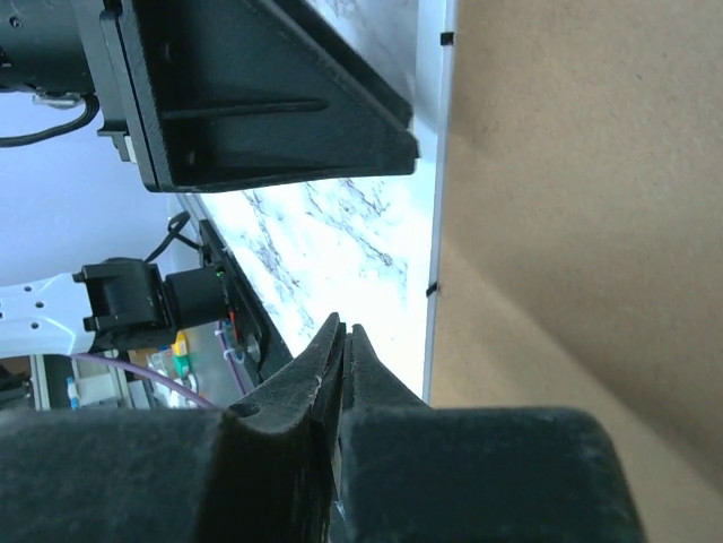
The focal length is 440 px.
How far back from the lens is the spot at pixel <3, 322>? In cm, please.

35.1 cm

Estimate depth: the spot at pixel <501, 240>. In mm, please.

174 mm

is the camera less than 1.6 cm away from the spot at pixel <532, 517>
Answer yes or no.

no

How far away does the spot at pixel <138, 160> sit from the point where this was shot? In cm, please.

13.0 cm

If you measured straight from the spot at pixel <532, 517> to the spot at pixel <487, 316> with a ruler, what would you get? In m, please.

0.163 m

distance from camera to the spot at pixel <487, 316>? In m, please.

0.188 m

